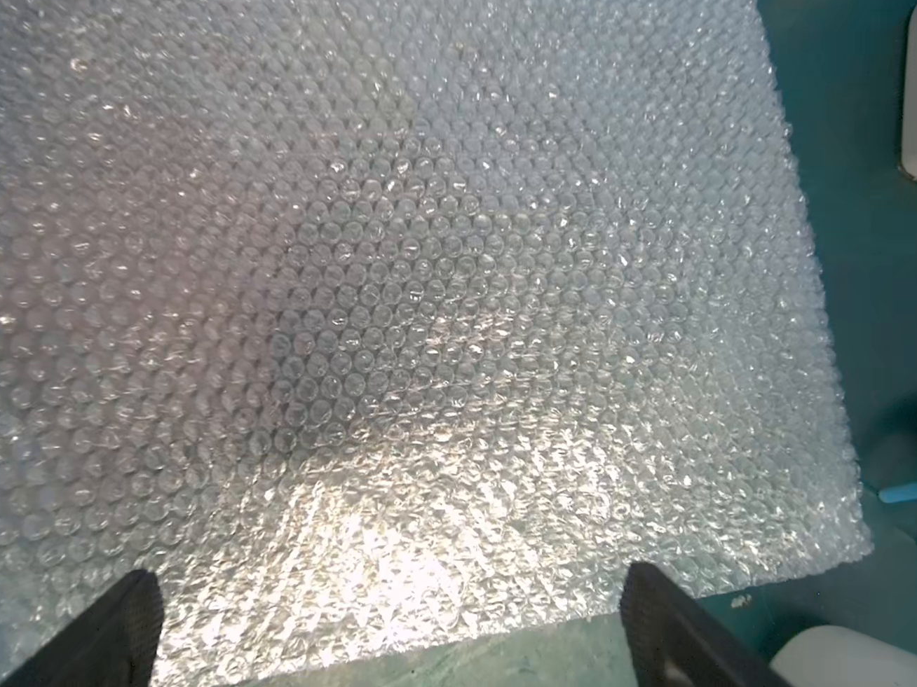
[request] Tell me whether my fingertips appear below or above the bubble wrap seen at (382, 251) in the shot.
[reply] below
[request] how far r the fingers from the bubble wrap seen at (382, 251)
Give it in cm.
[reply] 13.1
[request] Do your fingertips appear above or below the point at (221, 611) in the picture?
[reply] above
